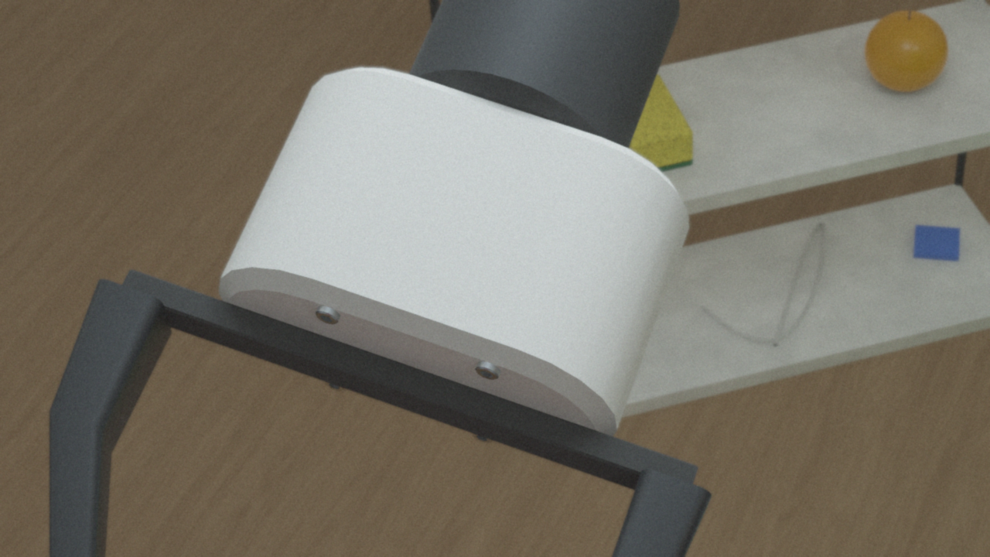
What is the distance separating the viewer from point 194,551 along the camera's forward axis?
176.0cm

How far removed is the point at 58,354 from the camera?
1.977 m

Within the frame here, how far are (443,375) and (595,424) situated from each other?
0.107 ft

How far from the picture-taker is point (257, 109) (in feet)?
7.483

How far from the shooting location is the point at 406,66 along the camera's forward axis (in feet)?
7.629

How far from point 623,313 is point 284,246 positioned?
0.069 metres

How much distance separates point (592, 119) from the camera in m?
0.390

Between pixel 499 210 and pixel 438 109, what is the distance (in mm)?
27

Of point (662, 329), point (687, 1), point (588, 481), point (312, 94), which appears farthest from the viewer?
point (687, 1)

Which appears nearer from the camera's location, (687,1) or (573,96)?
(573,96)

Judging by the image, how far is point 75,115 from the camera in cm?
229.9

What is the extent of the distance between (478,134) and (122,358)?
0.280ft

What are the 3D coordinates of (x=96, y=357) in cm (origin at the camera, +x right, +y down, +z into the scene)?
(-8.0, 1.6, 37.3)

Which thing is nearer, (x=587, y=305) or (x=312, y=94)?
(x=587, y=305)

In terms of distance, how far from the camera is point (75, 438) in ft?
1.201

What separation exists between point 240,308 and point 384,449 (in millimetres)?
1468

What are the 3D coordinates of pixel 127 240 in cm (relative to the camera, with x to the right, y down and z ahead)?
(-41.9, -4.4, 211.1)

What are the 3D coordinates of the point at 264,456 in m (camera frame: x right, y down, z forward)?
(-0.229, 0.178, 1.845)

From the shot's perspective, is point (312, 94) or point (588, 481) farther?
point (588, 481)

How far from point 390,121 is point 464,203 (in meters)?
0.024

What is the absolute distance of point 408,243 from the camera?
0.370m

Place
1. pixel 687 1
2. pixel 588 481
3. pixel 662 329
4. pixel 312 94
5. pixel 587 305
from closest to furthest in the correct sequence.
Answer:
pixel 587 305 → pixel 312 94 → pixel 588 481 → pixel 662 329 → pixel 687 1

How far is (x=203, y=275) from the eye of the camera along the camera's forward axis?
2057mm
